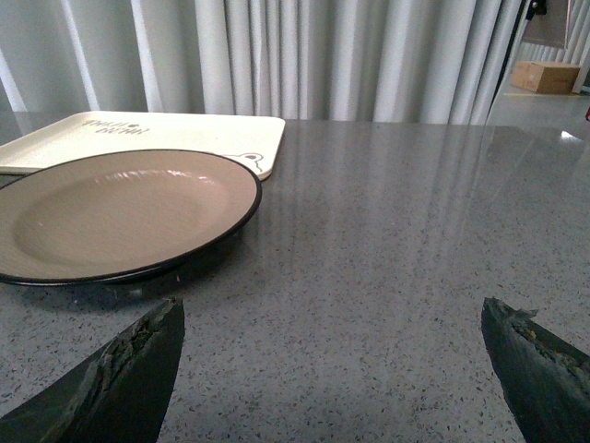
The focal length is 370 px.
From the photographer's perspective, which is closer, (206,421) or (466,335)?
(206,421)

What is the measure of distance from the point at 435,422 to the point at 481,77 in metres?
0.667

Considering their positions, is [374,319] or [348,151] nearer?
[374,319]

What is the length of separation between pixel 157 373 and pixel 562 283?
0.322m

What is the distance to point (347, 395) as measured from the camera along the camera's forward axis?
7.99 inches

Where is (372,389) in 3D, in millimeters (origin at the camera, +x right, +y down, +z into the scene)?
(44, 92, 206)

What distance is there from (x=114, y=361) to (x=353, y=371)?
17.1 cm

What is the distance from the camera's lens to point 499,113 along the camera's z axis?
2.325 ft

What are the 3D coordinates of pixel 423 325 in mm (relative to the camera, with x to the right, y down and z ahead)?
(87, 68, 249)

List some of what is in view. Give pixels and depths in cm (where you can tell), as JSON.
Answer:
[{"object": "brown cardboard box", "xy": [547, 77]}, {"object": "dark grey speckled stone-look tabletop", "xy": [387, 231], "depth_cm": 35.8}]

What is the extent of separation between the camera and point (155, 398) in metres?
0.084

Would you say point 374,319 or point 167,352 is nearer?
point 167,352

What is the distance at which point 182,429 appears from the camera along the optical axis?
18.5 centimetres

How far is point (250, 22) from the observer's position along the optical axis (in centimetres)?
62.7

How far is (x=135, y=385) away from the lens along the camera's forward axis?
0.075 metres

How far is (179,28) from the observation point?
66.2 centimetres

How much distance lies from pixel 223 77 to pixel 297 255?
1.596ft

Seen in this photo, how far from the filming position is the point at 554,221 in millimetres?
380
